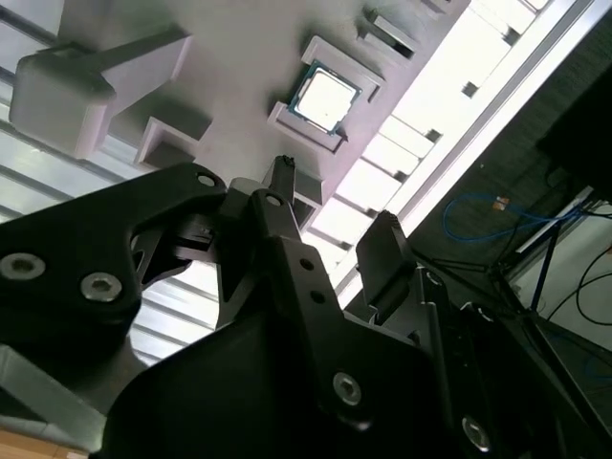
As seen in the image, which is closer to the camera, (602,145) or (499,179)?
(602,145)

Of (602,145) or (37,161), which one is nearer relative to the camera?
(37,161)

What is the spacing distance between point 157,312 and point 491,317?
0.35m

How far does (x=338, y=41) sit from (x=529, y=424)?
0.768 feet

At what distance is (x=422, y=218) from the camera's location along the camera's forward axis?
0.33 metres

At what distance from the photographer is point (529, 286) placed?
50.48 inches

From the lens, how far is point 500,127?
0.28 m

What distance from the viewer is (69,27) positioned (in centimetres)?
24.4

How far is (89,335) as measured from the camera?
0.06 meters

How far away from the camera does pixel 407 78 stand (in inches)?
10.18

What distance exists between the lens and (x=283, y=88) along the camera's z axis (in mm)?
263

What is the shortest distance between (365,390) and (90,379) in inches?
1.81

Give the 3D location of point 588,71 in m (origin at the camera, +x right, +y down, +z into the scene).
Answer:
(0.796, -0.439, 1.051)

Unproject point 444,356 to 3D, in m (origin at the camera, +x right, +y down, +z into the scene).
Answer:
(0.030, 0.028, 0.082)

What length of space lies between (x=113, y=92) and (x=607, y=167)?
3.773ft

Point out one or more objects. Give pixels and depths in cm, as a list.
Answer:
- cpu [326,96]: 25.2 cm

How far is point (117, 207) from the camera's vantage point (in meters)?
0.09

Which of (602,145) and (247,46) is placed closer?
(247,46)
